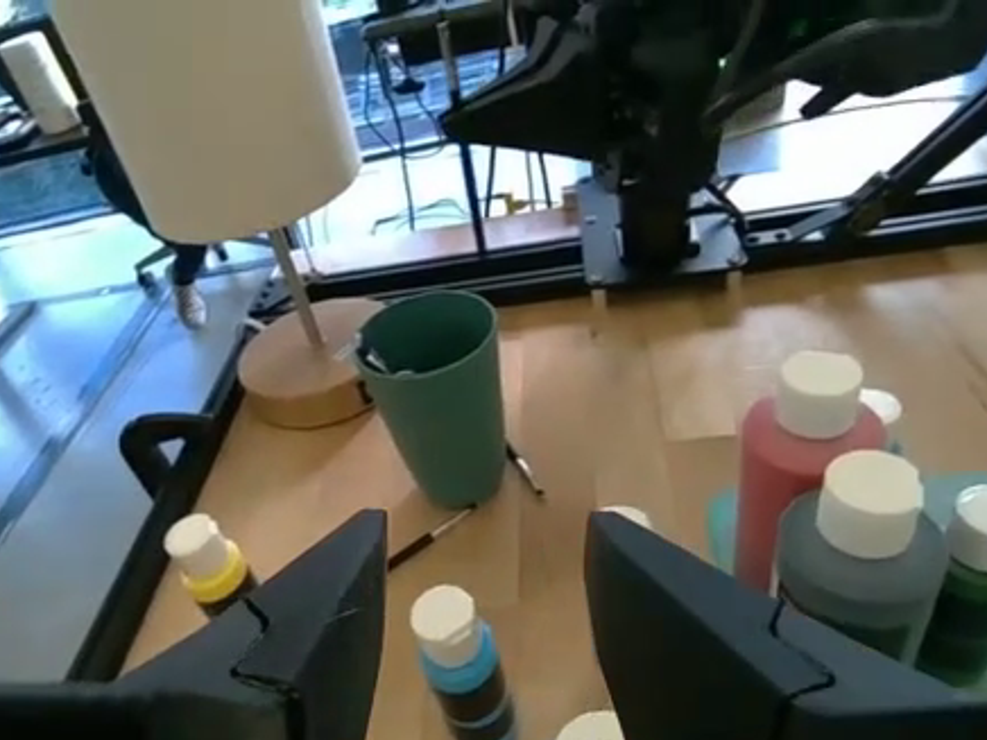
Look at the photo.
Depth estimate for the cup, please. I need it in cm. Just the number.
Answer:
45.7
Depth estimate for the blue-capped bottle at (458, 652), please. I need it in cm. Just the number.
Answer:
29.7
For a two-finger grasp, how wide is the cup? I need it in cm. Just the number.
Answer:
7.4
